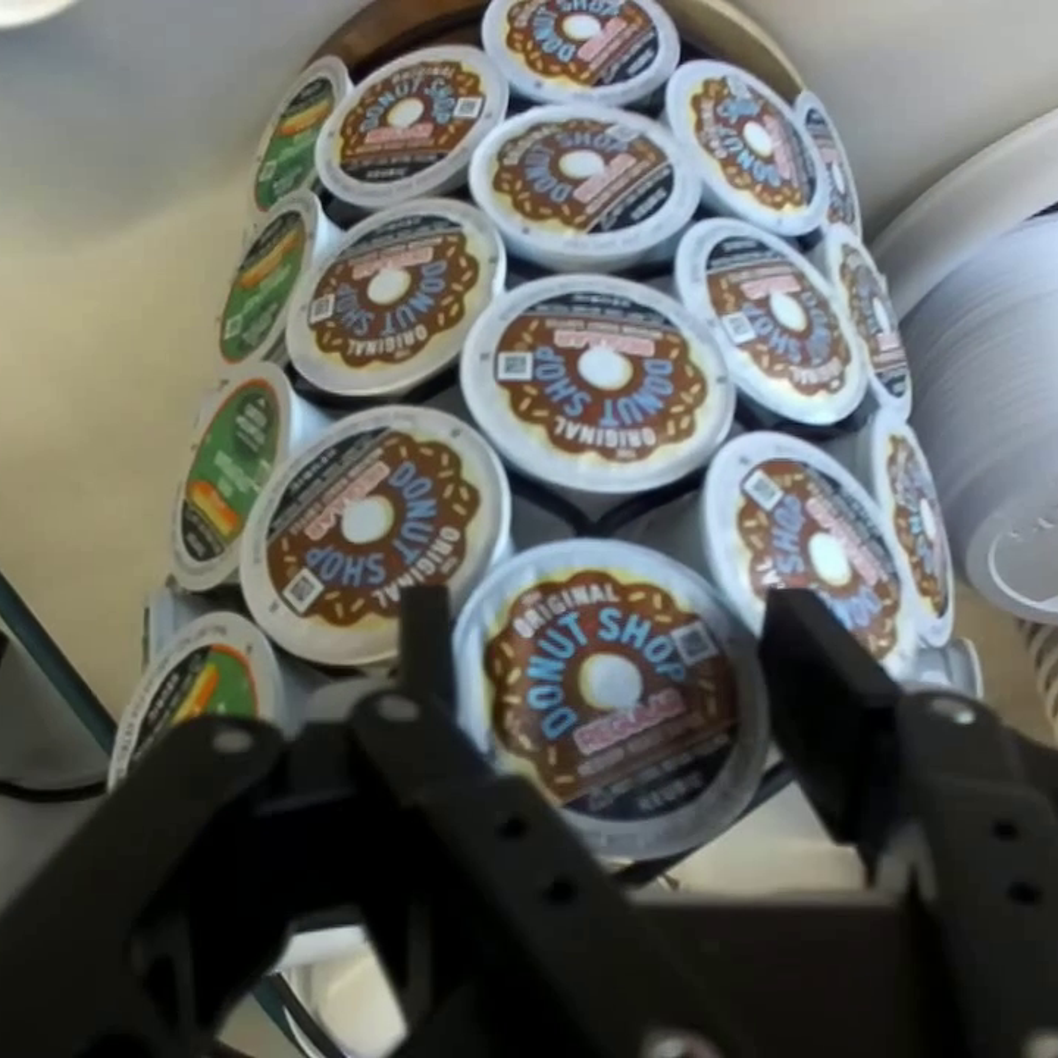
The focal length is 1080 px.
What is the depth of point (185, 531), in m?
0.238
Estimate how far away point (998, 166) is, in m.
0.336
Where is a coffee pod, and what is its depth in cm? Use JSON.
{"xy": [613, 692], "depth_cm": 16.5}
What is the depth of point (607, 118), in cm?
24.8
